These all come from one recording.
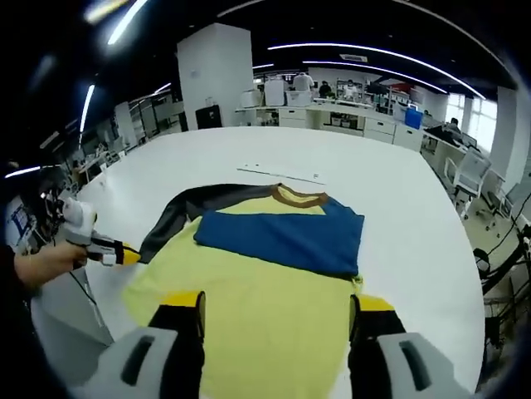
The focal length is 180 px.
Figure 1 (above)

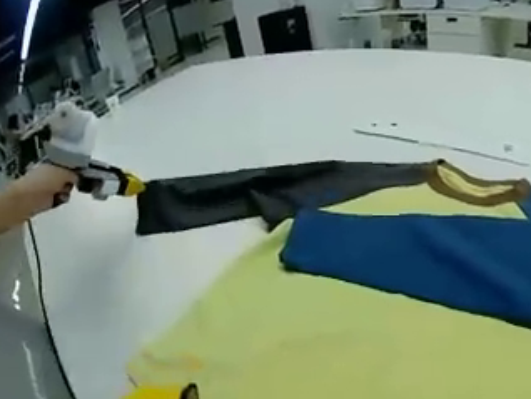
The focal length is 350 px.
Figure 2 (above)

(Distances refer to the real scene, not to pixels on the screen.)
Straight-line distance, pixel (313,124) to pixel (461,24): 189.9 cm.
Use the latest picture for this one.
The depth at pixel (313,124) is 66.3 cm.
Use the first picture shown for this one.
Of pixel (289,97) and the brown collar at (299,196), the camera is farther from pixel (289,97).
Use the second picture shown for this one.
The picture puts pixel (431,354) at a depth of 22.6 cm.
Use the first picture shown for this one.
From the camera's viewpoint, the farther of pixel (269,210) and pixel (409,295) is pixel (269,210).
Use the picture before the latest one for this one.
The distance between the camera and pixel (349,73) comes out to 414.5 cm.
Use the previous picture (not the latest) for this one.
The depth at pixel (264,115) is 337.3 cm.
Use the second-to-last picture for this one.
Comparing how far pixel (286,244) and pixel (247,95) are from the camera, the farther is pixel (247,95).
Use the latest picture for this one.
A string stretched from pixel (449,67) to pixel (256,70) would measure 71.9 cm.
